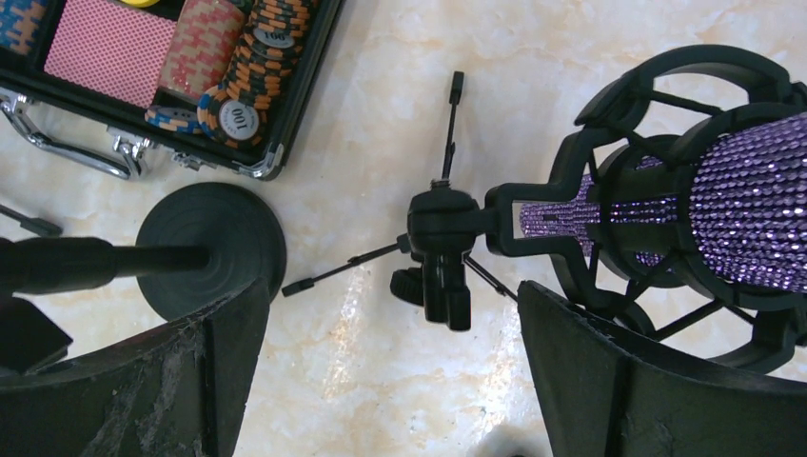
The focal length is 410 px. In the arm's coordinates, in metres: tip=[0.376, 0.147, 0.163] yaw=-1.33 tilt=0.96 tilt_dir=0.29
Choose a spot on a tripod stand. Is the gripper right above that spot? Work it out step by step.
Tripod stand: pixel (439, 233)
Spot straight below the gripper: (410, 278)
Gap right in the image ~ 0.016 m
Gap up in the image ~ 0.019 m
Image right, in the arm's axes = (cos(yaw), sin(yaw)) = (cos(-1.33), sin(-1.33)) = (0.238, -0.971)
Image up, in the arm's axes = (-sin(yaw), cos(yaw)) = (0.971, 0.238)
Move = gap right * image right + gap up * image up = 0.016 * (0.238, -0.971) + 0.019 * (0.971, 0.238) = (0.022, -0.011) m
Target = tip + move = (0.376, 0.147) + (0.022, -0.011) = (0.398, 0.136) m
Distance to move = sqrt(0.022**2 + (-0.011)**2) = 0.025 m
Lined up (within 0.02 m)? 0.025 >= 0.02, so no
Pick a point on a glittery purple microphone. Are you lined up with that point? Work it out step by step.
Glittery purple microphone: pixel (752, 204)
Spot straight below the gripper: (410, 278)
Gap right in the image ~ 0.098 m
Gap up in the image ~ 0.024 m
Image right, in the arm's axes = (cos(yaw), sin(yaw)) = (cos(-1.33), sin(-1.33)) = (0.238, -0.971)
Image up, in the arm's axes = (-sin(yaw), cos(yaw)) = (0.971, 0.238)
Move = gap right * image right + gap up * image up = 0.098 * (0.238, -0.971) + 0.024 * (0.971, 0.238) = (0.047, -0.089) m
Target = tip + move = (0.376, 0.147) + (0.047, -0.089) = (0.423, 0.058) m
Distance to move = sqrt(0.047**2 + (-0.089)**2) = 0.101 m
Lined up (within 0.02 m)? 0.101 >= 0.02, so no
